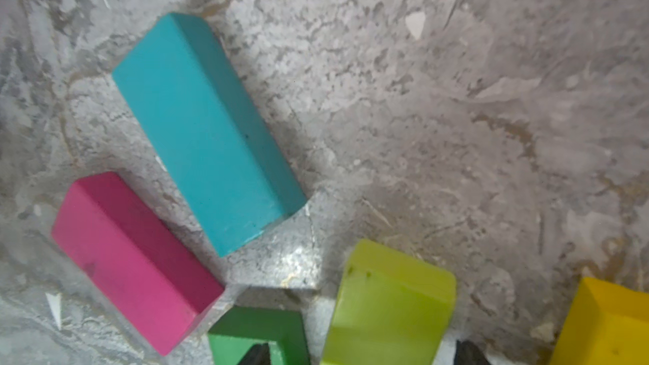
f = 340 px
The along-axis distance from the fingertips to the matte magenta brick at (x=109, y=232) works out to 3.1 centimeters.
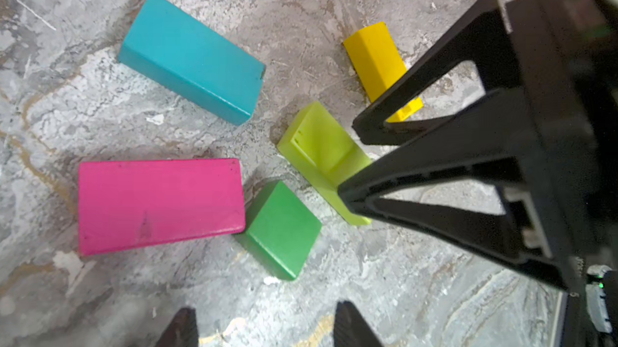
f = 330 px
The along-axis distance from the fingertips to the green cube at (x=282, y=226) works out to 4.7 centimeters.
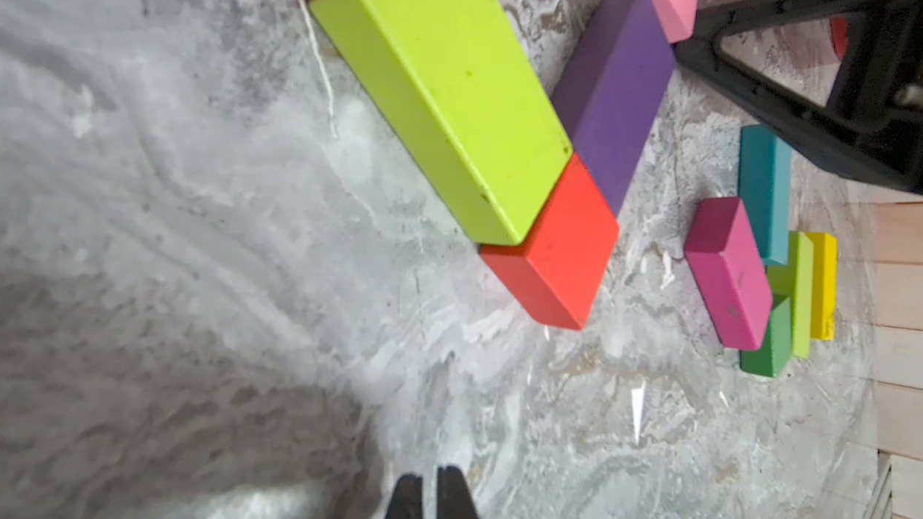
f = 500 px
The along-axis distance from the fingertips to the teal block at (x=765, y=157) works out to 15.1 centimeters.
